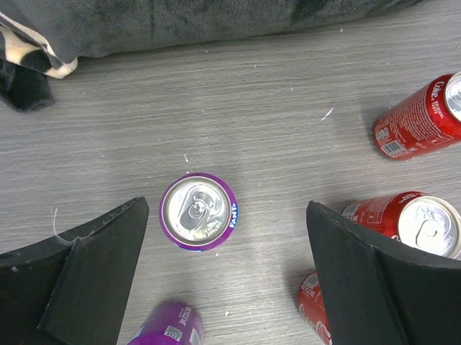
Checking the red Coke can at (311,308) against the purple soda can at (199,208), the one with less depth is the purple soda can.
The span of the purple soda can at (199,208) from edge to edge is 2.4 in.
